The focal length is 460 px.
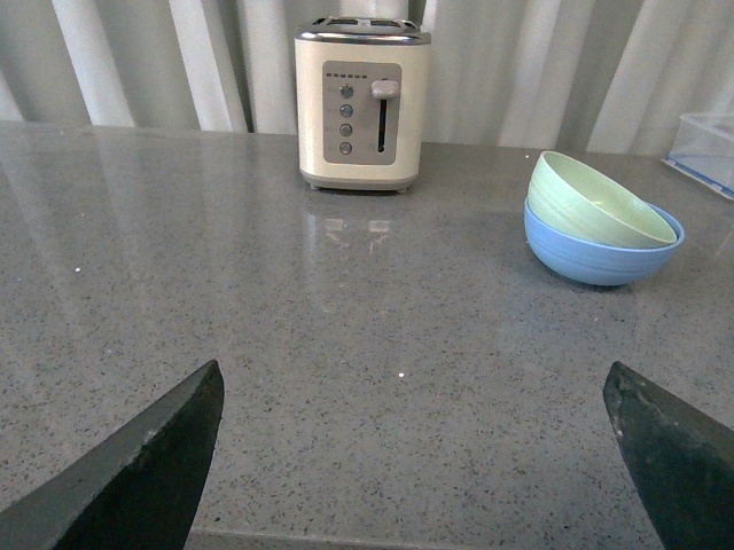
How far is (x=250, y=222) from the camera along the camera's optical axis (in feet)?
1.63

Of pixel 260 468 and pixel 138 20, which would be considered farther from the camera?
pixel 138 20

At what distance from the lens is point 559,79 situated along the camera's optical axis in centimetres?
71.5

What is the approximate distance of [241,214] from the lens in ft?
1.69

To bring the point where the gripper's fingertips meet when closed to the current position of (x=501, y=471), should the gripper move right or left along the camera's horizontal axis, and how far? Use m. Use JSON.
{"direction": "right", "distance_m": 0.065}

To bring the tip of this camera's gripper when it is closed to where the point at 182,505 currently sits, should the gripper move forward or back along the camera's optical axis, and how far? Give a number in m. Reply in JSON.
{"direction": "back", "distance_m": 0.019}

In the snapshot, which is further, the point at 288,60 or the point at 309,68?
the point at 288,60

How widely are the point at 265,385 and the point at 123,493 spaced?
23.4 centimetres

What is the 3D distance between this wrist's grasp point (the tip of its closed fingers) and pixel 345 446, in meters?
0.17

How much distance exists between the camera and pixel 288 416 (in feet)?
0.90

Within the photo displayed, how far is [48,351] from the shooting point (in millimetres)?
314

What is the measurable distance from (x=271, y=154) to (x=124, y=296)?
39.2 cm

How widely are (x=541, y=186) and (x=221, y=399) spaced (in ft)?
1.21

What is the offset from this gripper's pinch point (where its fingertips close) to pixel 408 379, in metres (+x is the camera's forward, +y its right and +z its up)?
(0.204, 0.019, -0.044)

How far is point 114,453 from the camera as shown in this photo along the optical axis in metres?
0.07

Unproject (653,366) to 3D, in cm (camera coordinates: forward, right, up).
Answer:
(32.6, 20.6, -6.1)

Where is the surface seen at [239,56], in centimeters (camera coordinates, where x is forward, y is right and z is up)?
(75.4, -21.1, 37.4)

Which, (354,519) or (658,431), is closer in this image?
(658,431)

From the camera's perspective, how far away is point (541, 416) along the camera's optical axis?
11.11 inches

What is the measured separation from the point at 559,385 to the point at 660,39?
646 mm

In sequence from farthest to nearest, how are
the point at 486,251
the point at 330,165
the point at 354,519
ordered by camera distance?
1. the point at 330,165
2. the point at 486,251
3. the point at 354,519

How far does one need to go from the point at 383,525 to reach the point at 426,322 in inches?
6.57

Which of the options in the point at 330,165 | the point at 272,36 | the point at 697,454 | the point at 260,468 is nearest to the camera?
the point at 697,454

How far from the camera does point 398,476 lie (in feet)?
0.80

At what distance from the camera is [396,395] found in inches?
11.49

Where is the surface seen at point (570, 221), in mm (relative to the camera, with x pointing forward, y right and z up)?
(375, 168, 50)

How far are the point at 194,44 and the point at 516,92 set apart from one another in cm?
51.8
